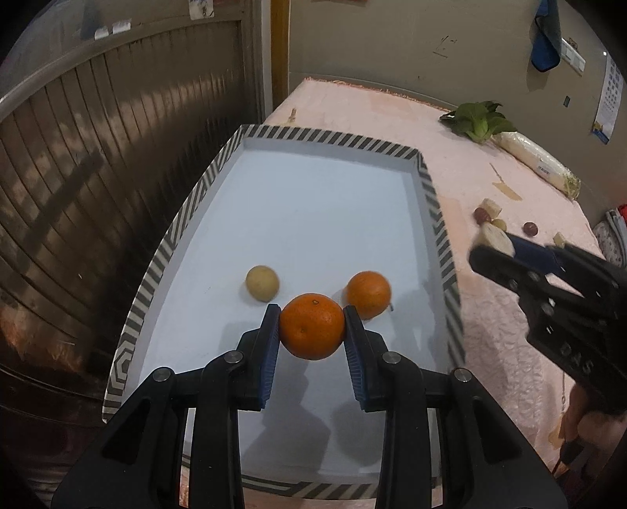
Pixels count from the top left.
Work out how far the tray at (x=316, y=205) is from the camera's viewpoint.
Approximately 24 centimeters
How far is the small orange at (x=312, y=320) from where the picture was taken?
Approximately 11 centimeters
Depth reading at the small round tan-green fruit at (x=262, y=280)?
Approximately 16 centimeters
Does the small round tan-green fruit at (x=262, y=280) measure wider than 1 centimeter across? (Y/N)
Y
